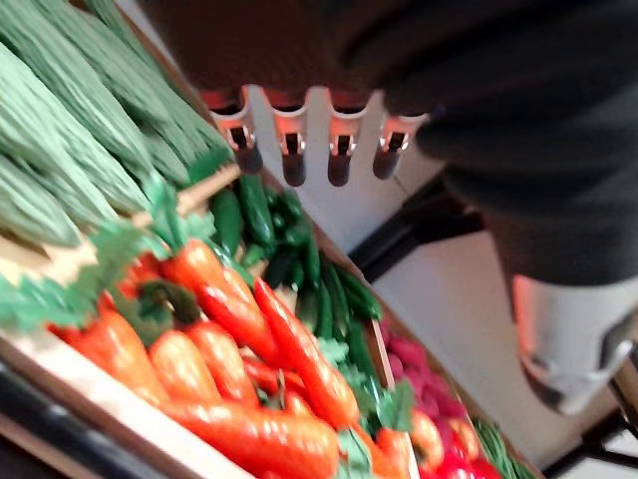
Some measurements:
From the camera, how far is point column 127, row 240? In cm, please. Approx. 17.7 cm
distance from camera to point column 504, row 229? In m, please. Approx. 0.063 m
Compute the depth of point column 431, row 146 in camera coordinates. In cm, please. Approx. 6.3 cm
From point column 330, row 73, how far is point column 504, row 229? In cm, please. Approx. 4.8 cm
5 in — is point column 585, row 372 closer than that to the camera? Yes
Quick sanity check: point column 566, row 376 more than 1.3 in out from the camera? Yes
